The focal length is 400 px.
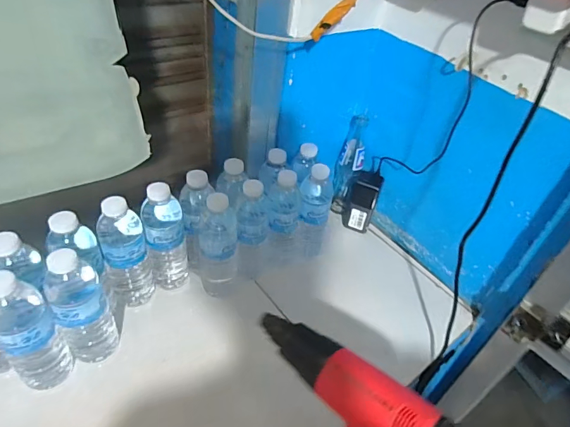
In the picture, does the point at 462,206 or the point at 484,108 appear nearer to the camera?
the point at 484,108

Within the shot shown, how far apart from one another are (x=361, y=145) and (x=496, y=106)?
0.269 m

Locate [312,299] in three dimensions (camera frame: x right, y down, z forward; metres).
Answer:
(0.052, 0.155, 0.719)

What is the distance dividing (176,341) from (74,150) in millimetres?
318

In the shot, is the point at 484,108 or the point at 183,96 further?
the point at 183,96

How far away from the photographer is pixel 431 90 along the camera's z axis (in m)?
0.640

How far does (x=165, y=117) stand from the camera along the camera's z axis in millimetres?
839

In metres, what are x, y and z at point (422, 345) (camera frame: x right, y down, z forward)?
(0.239, 0.227, 0.667)

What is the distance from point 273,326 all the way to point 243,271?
0.184m

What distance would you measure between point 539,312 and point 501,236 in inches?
5.30

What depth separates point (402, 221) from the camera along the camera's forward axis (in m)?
0.805

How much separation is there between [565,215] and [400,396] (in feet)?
1.100

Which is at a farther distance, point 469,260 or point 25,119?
point 469,260

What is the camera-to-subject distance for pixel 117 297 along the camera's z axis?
0.666 meters

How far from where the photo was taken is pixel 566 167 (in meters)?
0.520

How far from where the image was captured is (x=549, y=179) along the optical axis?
1.791 feet

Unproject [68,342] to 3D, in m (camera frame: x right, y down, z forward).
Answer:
(-0.293, 0.177, 0.570)

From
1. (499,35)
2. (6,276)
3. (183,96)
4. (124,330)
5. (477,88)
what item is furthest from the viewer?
(183,96)

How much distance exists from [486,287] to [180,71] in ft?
2.356

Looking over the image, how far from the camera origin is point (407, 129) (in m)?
0.704

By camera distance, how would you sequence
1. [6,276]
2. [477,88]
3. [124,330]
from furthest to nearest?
[124,330] > [477,88] > [6,276]

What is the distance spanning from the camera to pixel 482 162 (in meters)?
0.619

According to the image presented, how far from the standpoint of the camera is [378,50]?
688 mm
